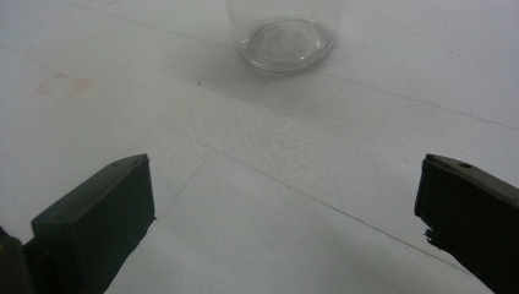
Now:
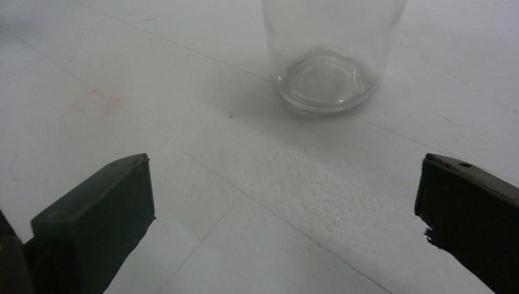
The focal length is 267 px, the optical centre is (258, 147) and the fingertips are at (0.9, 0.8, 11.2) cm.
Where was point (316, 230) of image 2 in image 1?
[284, 174]
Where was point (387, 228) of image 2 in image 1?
[349, 164]
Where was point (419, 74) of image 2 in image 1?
[373, 29]
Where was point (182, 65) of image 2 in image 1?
[148, 42]
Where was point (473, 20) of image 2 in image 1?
out of view
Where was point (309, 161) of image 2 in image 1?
[275, 115]
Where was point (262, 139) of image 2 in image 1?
[230, 100]
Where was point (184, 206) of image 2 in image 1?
[157, 168]
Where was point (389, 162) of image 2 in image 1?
[350, 108]
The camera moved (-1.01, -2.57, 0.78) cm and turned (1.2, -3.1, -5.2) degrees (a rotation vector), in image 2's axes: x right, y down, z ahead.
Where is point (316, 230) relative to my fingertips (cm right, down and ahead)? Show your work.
In image 1: (284, 174)
Lens distortion: small
With the camera's turn undone = (284, 174) rotated by (-1.2, 3.1, 5.2) degrees = (296, 183)
Parallax in y = 183 - 230 = -47 px
Pixels from centre = 183 - 147 = 36 px
Depth = (focal length × move down - pixels from centre × move ahead) / parallax = (267 × (-2.57) - 36 × 0.78) / (-47) = (-686.19 - 28.08) / (-47) = -714.27 / (-47) = 15.2 cm
Right of the camera = (x - centre x) × depth / focal length = (316 - 258) × 15.2 / 267 = 3.3 cm
Down from the camera = (y - centre y) × depth / focal length = (230 - 147) × 15.2 / 267 = 4.7 cm
From the fingertips = (right, down, depth) - fingertips = (3.3, 4.7, 15.2) - (0.9, 0.8, 11.2) = (2.4, 3.9, 4.0) cm
Between the fingers? no
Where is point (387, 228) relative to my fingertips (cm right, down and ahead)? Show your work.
In image 1: (349, 164)
Lens distortion: small
With the camera's turn undone = (349, 164) rotated by (-1.2, 3.1, 5.2) degrees = (363, 179)
Parallax in y = 179 - 228 = -49 px
Pixels from centre = 179 - 147 = 32 px
Depth = (focal length × move down - pixels from centre × move ahead) / parallax = (267 × (-2.57) - 32 × 0.78) / (-49) = (-686.19 - 24.96) / (-49) = -711.15 / (-49) = 14.5 cm
Right of the camera = (x - centre x) × depth / focal length = (387 - 258) × 14.5 / 267 = 7.0 cm
Down from the camera = (y - centre y) × depth / focal length = (228 - 147) × 14.5 / 267 = 4.4 cm
From the fingertips = (right, down, depth) - fingertips = (7.0, 4.4, 14.5) - (0.9, 0.8, 11.2) = (6.1, 3.6, 3.3) cm
Between the fingers? no
